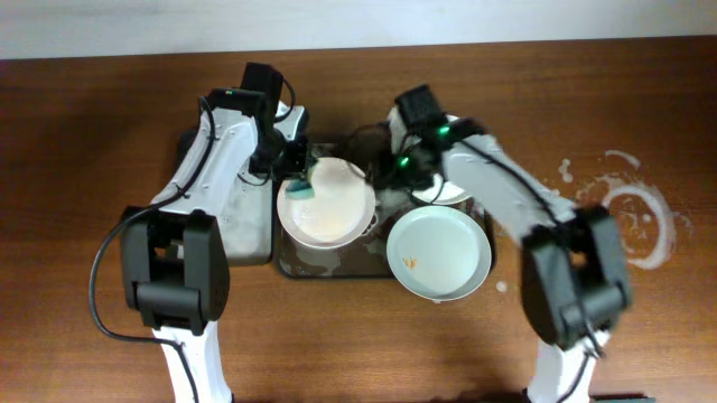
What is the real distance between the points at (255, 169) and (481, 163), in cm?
38.9
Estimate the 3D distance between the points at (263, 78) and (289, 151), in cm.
12.6
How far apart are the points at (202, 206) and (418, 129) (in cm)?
32.5
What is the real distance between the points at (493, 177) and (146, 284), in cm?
39.1
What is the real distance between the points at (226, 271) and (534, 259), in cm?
32.3
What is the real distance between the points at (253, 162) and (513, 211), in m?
0.457
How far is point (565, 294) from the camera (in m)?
0.495
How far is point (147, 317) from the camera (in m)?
0.543
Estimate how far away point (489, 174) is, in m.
0.582
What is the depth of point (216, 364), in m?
0.643
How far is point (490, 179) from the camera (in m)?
0.575
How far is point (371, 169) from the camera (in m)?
0.867
